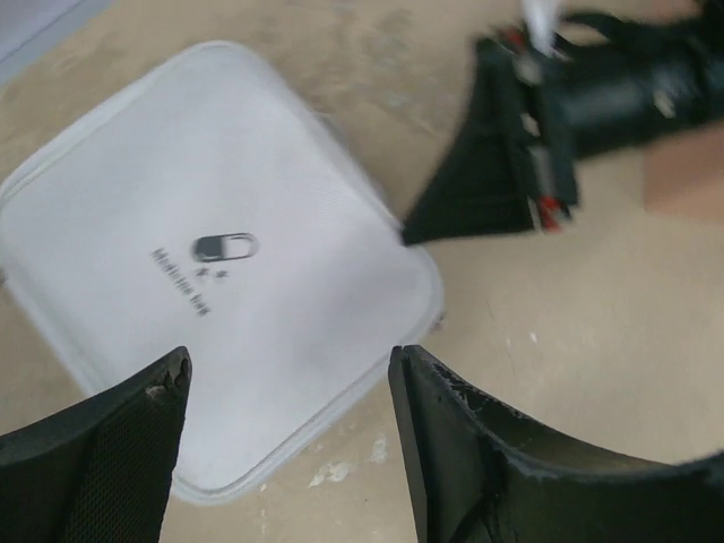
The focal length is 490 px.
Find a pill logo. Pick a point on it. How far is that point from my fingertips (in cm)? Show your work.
Where the fingertips would meet: at (300, 358), depth ≈ 14.8 cm
Pill logo: at (224, 248), depth ≈ 31.9 cm
Ahead = object depth - fingertip depth = 31.9 - 14.8 = 17.1 cm
Right of the fingertips ≈ -5.9 cm
Down from the fingertips ≈ -4.3 cm
Straight-line distance = √(ahead² + right² + down²) = √(17.1² + (-5.9)² + (-4.3)²) = 18.6 cm
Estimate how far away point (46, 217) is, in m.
0.321
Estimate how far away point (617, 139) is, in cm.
23.1
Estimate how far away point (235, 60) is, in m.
0.339
